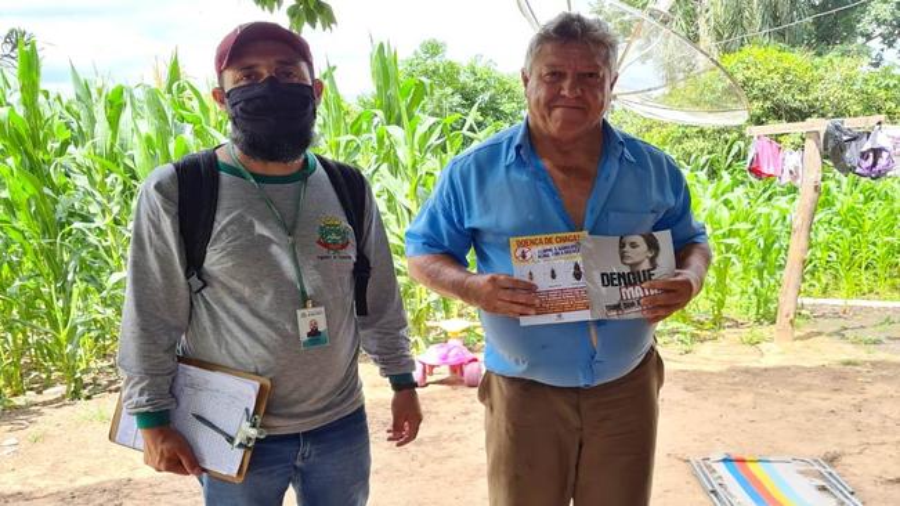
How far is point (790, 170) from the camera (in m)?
7.180
